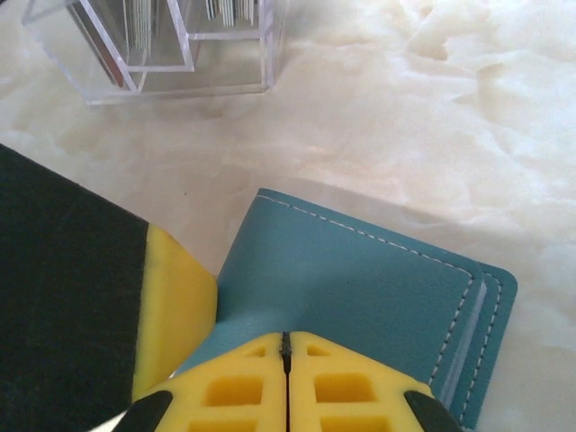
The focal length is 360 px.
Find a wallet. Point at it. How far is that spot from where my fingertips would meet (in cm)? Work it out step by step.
Where the fingertips would meet: at (290, 353), depth: about 9.3 cm
Wallet: at (425, 310), depth: about 8.5 cm
Ahead = object depth - fingertip depth = 8.5 - 9.3 = -0.8 cm
Right of the fingertips: about 3.2 cm
Down from the fingertips: about -1.4 cm
Straight-line distance = sqrt(ahead^2 + right^2 + down^2) = sqrt((-0.8)^2 + 3.2^2 + (-1.4)^2) = 3.6 cm
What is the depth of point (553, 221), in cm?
9.8
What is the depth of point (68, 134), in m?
0.16
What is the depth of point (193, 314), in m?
0.09
